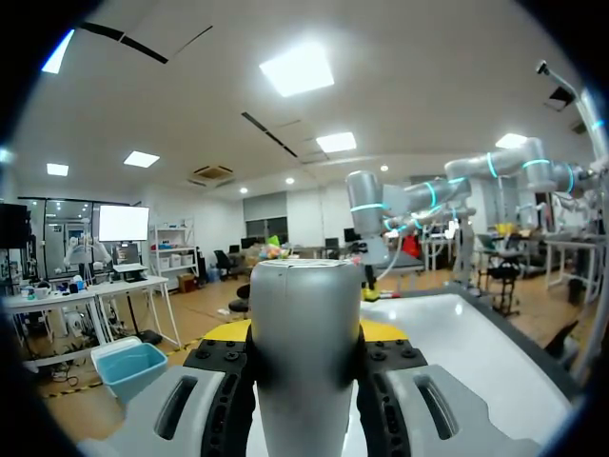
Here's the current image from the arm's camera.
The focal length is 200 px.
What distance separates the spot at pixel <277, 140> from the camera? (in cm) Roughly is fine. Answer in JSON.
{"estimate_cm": 299}
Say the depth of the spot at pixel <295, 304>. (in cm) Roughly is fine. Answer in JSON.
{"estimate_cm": 7}
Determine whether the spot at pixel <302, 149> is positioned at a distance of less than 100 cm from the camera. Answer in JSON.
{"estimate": false}
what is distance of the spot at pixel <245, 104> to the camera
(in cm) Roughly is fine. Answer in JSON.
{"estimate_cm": 194}
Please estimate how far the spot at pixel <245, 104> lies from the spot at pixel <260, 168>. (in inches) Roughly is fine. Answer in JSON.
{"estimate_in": 87}
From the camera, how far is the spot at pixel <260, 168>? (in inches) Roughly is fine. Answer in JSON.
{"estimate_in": 162}
